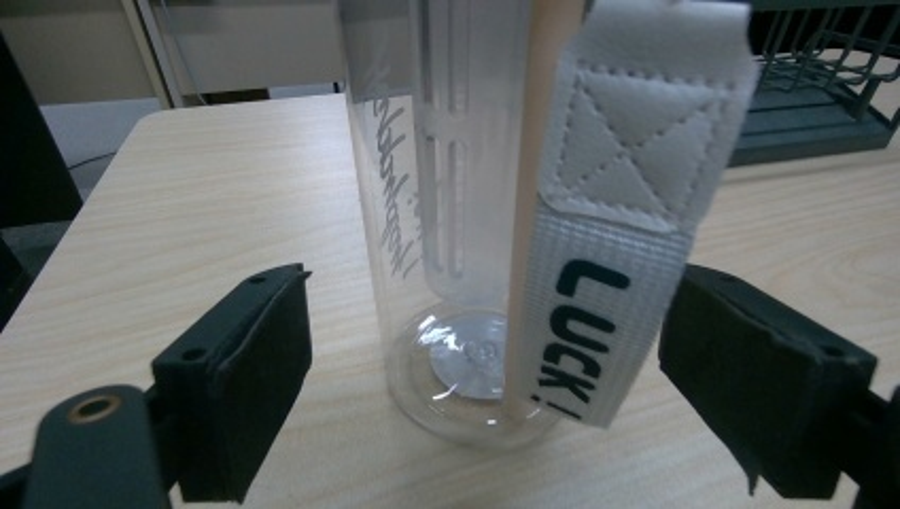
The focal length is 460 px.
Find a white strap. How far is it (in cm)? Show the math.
Location: (656, 68)
Edges: (541, 170), (695, 225)
Apparent size = sqrt((695 - 541)^2 + (225 - 170)^2) = 164 px
Real size ≈ 2.5 cm
Depth = focal length * real size / apparent size = 460 * 2.5 / 164 = 7.0 cm
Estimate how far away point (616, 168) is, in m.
0.07
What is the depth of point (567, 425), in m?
0.16
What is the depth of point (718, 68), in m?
0.06
